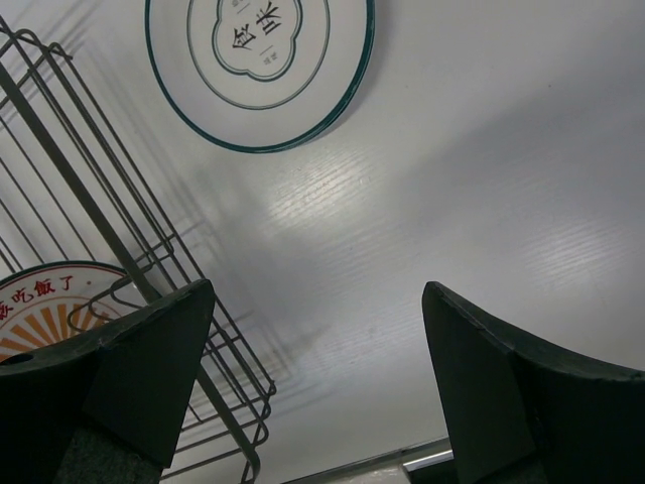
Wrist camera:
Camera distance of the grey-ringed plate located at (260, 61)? 31.1 centimeters, roughly.
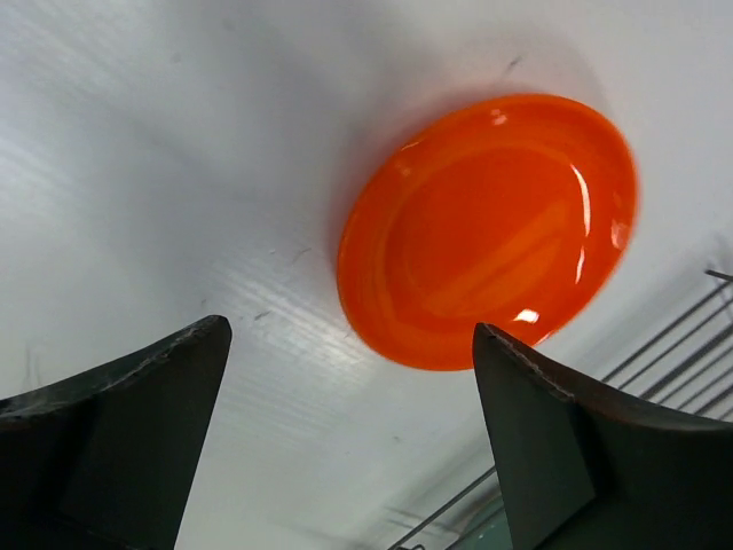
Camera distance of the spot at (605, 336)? 30.1 centimeters, roughly.
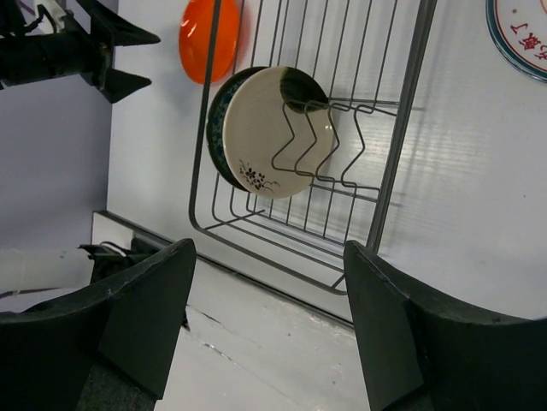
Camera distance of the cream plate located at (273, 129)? 37.8 centimeters, roughly.
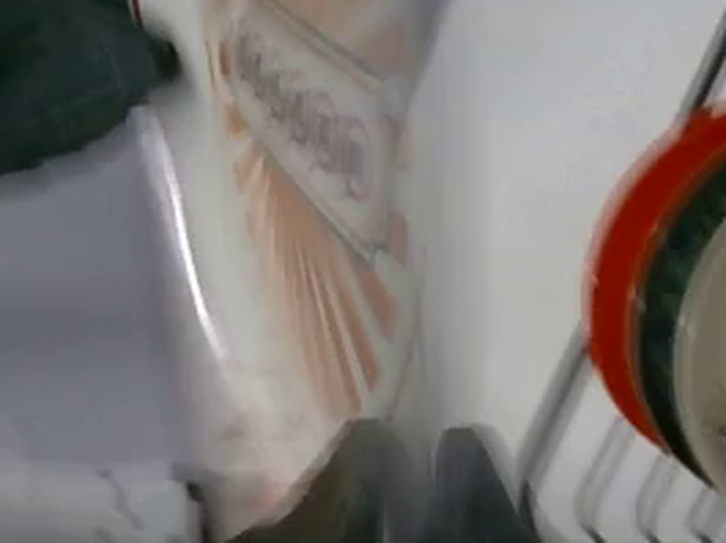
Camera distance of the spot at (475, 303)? 72.1 centimeters, roughly.
